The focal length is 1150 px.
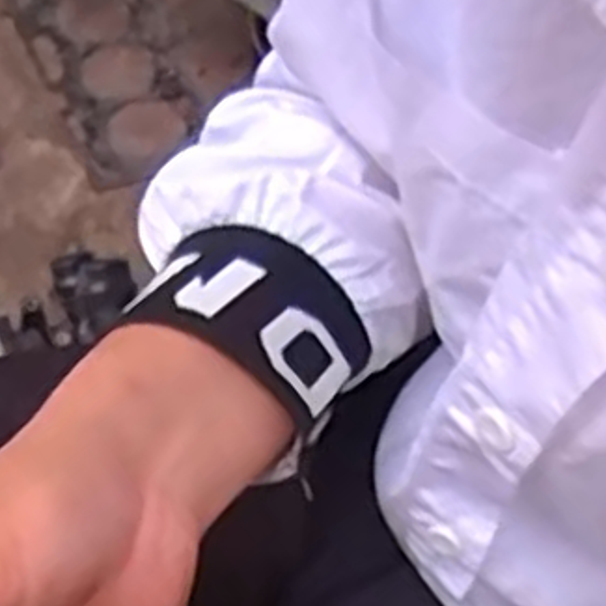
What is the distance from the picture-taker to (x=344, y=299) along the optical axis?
39.1 cm

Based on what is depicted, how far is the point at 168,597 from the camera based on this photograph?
299 millimetres

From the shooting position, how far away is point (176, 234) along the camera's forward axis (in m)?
0.40

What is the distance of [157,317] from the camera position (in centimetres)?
34.8

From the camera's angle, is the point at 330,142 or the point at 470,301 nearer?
the point at 470,301

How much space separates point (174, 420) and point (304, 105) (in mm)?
146

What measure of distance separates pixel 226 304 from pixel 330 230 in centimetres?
4.9

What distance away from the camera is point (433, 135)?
1.048ft

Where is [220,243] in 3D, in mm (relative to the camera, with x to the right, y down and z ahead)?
(-27, -20, 380)

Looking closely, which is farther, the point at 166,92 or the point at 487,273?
the point at 166,92

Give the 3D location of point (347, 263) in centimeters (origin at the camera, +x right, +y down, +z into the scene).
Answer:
(1.4, -1.3, 38.7)

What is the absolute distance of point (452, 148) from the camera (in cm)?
31.6

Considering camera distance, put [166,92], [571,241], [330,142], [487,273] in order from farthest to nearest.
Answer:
[166,92] > [330,142] > [487,273] > [571,241]

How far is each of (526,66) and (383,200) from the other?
0.11 metres

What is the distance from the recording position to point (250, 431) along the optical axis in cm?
34.6

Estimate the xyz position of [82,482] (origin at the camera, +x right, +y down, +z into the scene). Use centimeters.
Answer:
(-5.3, 4.4, 27.6)

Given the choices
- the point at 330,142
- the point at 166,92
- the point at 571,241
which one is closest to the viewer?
the point at 571,241

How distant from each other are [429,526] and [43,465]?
0.14 metres

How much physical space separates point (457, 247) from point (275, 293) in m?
0.06

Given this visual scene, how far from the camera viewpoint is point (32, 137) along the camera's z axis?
105.0 cm

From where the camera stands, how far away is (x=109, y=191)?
101.4 centimetres

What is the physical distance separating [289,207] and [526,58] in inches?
4.45

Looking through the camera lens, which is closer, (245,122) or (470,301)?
(470,301)
